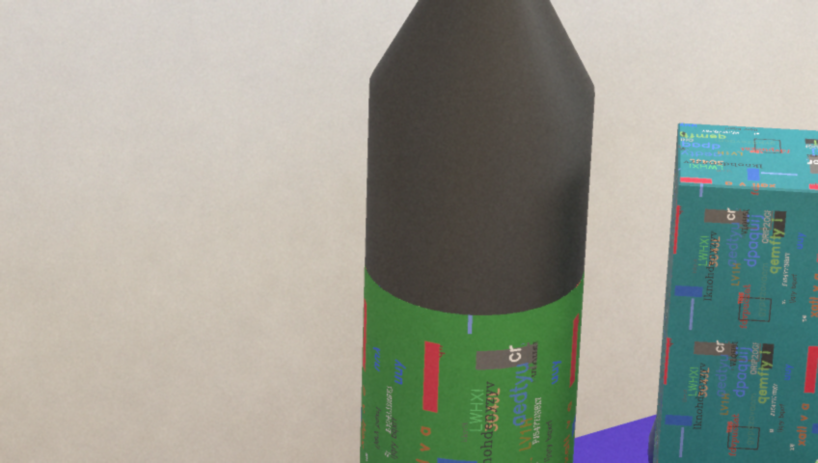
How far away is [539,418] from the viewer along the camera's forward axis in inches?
49.89

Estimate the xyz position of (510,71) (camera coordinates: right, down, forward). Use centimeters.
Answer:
(3.8, -6.0, 120.1)

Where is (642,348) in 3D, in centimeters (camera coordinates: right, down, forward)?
(13.2, 6.6, 179.7)

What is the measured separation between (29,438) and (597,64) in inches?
14.21

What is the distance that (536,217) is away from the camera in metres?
1.222

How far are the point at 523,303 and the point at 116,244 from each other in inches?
15.42

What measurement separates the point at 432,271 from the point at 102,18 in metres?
0.349

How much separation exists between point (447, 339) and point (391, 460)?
67 mm

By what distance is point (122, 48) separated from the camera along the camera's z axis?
153.3 centimetres

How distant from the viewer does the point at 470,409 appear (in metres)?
1.254

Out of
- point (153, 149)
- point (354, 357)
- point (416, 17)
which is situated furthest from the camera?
point (354, 357)

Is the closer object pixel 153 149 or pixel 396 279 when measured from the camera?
pixel 396 279

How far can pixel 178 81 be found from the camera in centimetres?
155.8

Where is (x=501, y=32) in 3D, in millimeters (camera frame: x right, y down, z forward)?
(35, -75, 1201)

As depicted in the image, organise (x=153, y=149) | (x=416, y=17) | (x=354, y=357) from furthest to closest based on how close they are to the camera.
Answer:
(x=354, y=357)
(x=153, y=149)
(x=416, y=17)

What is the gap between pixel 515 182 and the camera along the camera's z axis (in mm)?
1211

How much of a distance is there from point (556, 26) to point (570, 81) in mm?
22

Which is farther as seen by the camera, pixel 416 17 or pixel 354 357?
pixel 354 357

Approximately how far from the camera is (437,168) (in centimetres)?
121.0

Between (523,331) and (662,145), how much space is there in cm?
51.4

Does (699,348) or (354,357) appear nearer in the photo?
(699,348)

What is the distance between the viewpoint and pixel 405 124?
121.0 centimetres

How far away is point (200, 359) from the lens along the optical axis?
1636mm
